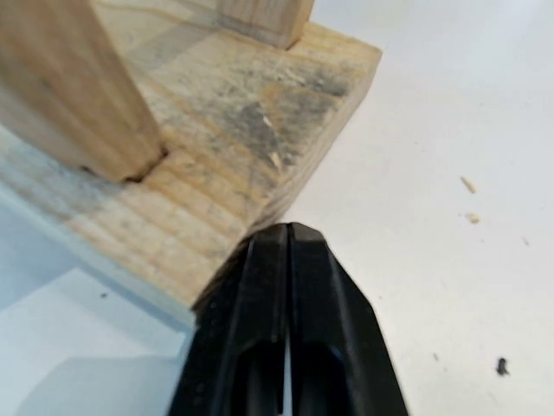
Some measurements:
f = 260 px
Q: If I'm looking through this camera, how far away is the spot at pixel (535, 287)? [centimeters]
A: 9.9
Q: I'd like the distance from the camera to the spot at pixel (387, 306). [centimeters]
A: 9.1
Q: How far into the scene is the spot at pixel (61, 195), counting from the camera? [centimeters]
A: 7.9
